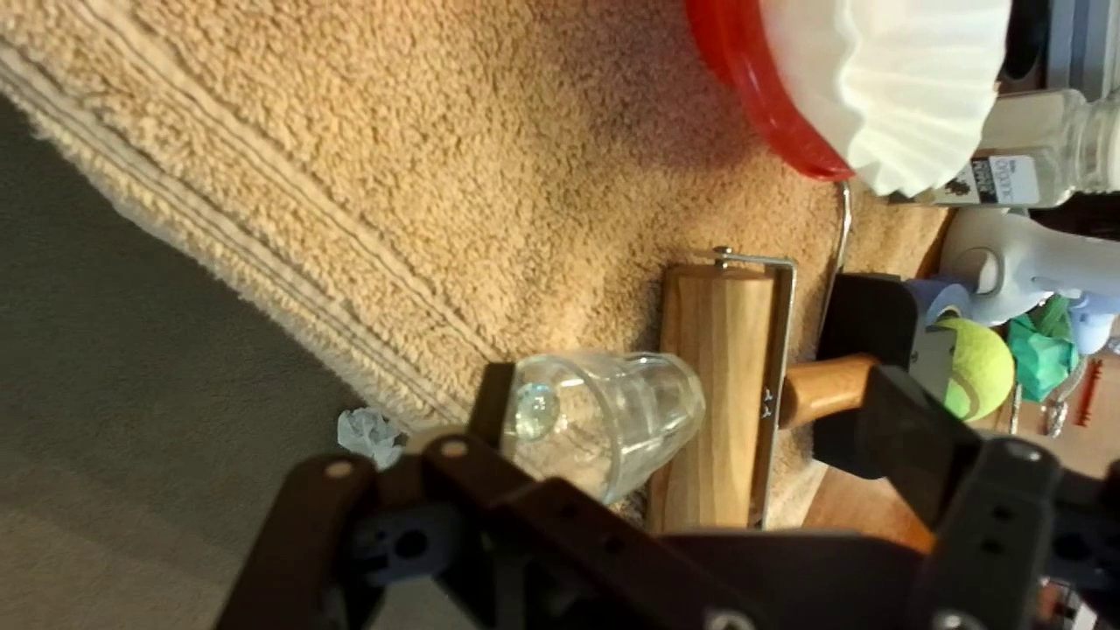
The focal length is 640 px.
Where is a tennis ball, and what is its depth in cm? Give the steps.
Position in the image: (982, 379)
Edges: (973, 322), (982, 415)
Size in pixels = √((982 - 973)² + (415 - 322)²) = 93 px
Physical size ≈ 5.4 cm
Depth = focal length · physical size / size in pixels = 640 · 5.4 / 93 = 37.2 cm
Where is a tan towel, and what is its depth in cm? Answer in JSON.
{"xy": [441, 169], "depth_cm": 18.5}
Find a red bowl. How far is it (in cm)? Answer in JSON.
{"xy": [732, 53], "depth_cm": 19.1}
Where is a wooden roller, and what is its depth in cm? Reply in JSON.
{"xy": [717, 298], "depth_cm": 22.5}
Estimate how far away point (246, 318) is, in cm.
86.3
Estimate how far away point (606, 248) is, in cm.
22.9
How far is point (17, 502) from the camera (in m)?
0.746
